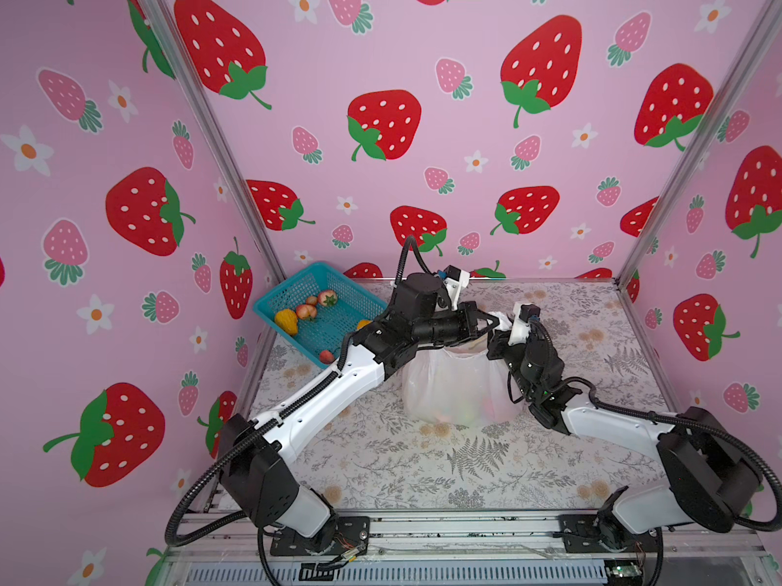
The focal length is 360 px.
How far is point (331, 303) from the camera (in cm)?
114.1
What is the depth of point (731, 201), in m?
0.819
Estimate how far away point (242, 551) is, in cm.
73.5
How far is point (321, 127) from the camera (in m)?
0.892
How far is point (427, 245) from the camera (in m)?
1.172
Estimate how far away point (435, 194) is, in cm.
103.0
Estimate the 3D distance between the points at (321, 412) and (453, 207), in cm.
77.2
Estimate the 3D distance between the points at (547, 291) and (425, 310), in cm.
75.7
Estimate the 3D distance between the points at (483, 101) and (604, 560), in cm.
104.3
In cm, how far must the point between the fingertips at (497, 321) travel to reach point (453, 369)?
14.6
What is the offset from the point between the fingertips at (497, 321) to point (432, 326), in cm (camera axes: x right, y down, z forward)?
-12.9, 0.8, -9.1
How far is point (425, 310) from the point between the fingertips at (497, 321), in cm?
19.0
